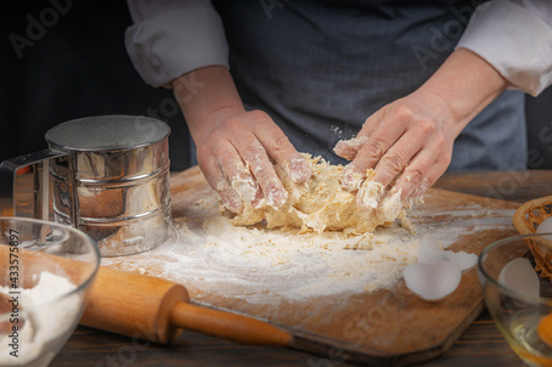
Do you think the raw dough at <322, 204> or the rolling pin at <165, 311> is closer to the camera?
Pretty sure it's the rolling pin.

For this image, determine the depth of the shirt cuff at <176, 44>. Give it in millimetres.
About 1259mm from the camera.

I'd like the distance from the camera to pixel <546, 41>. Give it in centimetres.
It's 123.7cm away.

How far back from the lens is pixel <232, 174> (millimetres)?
Depth: 1110mm.

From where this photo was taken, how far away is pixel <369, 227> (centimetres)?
Depth: 110.3cm.

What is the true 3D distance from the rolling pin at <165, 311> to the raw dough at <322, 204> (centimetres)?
It's about 28.2cm.

